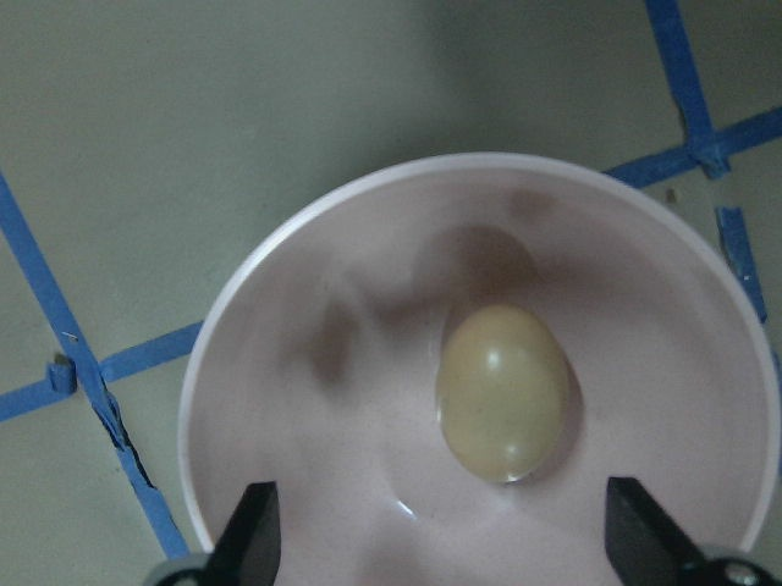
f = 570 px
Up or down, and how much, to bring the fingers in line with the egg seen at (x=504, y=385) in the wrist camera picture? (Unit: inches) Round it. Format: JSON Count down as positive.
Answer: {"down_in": -1}
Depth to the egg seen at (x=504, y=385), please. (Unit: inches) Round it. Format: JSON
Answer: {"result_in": 7}
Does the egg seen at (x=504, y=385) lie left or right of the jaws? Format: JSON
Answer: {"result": "right"}
